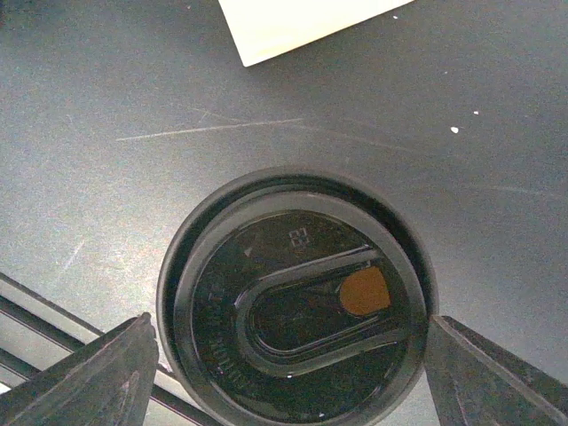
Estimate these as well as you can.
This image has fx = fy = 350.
**Quick one: depth of the surface at (214, 156)?**
0.218 meters

**How much more distant from the viewpoint is the surface at (526, 88) than the surface at (189, 343)?**
0.118 meters

**What is the true 3D distance from the surface at (98, 390) to the surface at (313, 20)?**
0.221 meters

**What's the distance to the surface at (506, 296) from the camera position?**
0.220 meters

**How far off is the surface at (214, 156) from the surface at (526, 88)?**
0.202 meters

**The surface at (145, 285): more than 0.43 meters from the lens or not? Yes or no?**
No

**What depth does the camera see the surface at (313, 20) at?**
0.215 meters

**what depth is the surface at (98, 390) at**
0.067 meters

